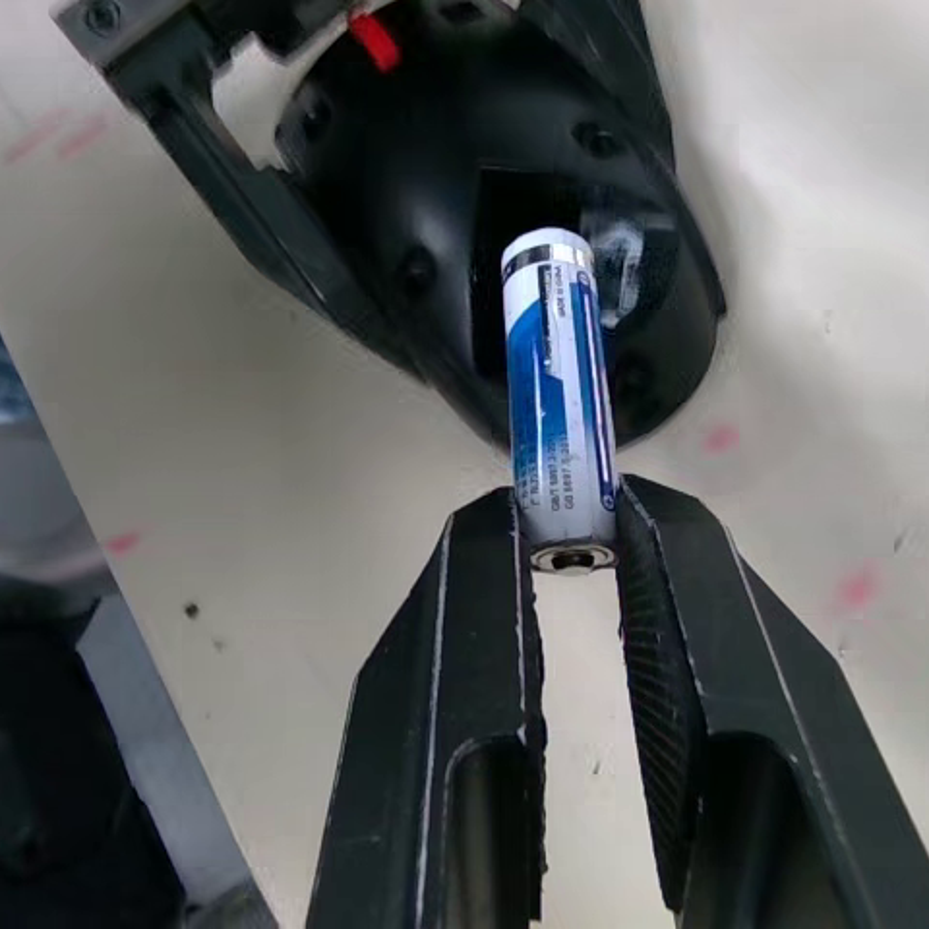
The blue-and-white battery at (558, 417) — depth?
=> 97 mm.
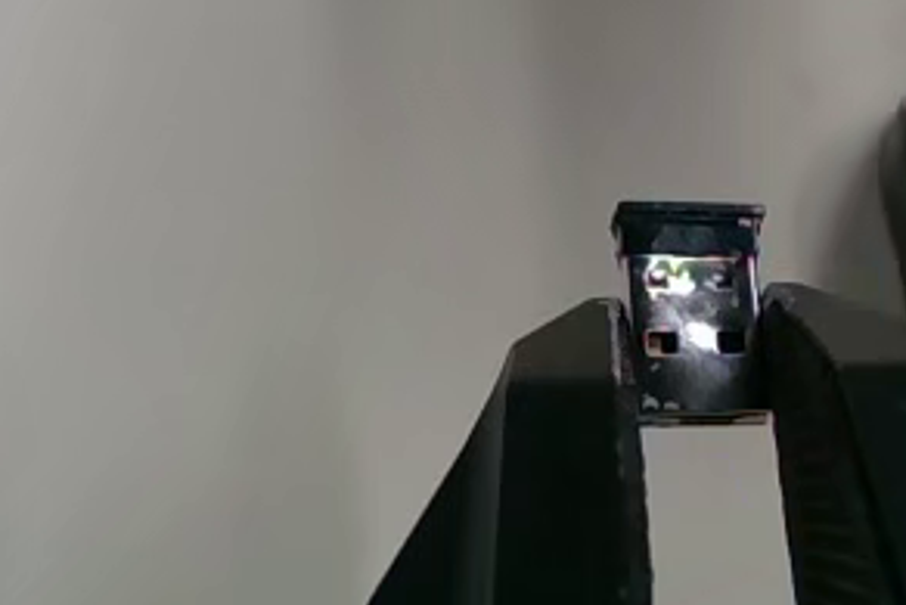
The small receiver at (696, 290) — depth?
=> 102 mm.
